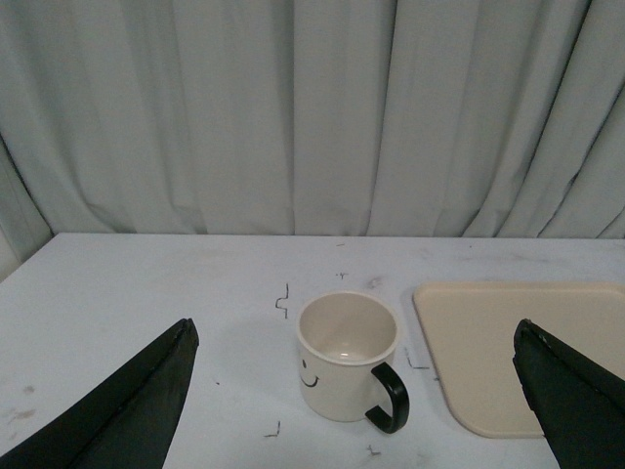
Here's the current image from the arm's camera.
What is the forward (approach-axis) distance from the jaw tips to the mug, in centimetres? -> ~23.4 cm
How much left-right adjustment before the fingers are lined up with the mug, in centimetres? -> 3.0 cm right
